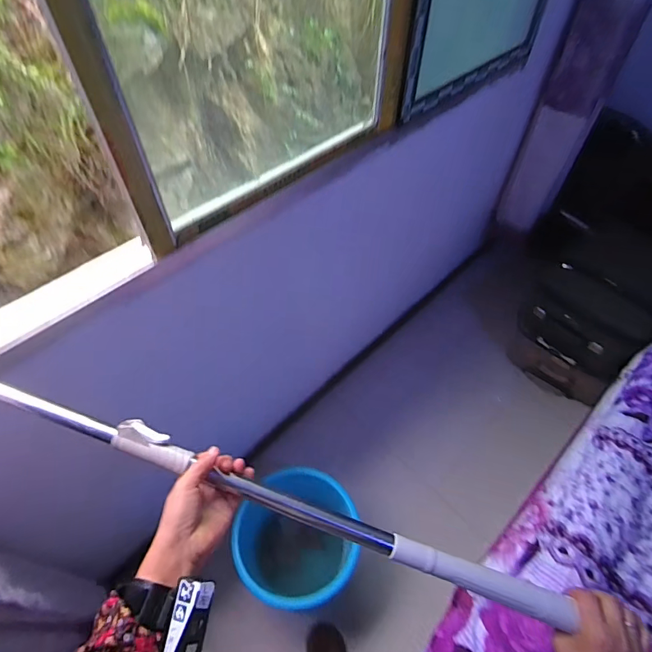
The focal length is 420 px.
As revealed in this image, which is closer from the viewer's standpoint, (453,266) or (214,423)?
(214,423)

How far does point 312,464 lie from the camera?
6.927 ft

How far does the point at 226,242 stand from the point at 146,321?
1.071 ft

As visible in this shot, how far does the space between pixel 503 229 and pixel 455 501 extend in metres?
1.194

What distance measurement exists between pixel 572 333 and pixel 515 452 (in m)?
0.557

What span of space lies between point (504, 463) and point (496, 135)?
1348mm

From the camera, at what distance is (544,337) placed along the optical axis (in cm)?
162.9

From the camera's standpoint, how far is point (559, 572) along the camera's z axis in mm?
865

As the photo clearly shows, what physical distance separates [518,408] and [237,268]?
1301 mm

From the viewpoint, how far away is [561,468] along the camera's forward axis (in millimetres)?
1137

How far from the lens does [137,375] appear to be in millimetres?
1196

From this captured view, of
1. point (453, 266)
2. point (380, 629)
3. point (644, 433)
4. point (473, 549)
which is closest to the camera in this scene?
point (644, 433)

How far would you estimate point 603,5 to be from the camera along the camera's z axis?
140.7cm

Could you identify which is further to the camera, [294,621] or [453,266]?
[453,266]

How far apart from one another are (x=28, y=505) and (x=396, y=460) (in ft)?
4.999

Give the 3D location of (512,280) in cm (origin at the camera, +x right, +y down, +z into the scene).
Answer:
(77.8, -18.8, 174.7)

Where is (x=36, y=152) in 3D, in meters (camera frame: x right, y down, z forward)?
(-1.597, -0.959, 2.314)

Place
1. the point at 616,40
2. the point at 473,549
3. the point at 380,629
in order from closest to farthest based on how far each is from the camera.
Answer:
the point at 380,629 < the point at 616,40 < the point at 473,549

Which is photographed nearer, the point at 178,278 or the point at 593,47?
the point at 178,278

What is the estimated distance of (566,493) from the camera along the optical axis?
1021mm

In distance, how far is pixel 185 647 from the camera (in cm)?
37.5

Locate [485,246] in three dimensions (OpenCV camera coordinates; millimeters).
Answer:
(724, -363, 1901)

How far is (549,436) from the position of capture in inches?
65.12
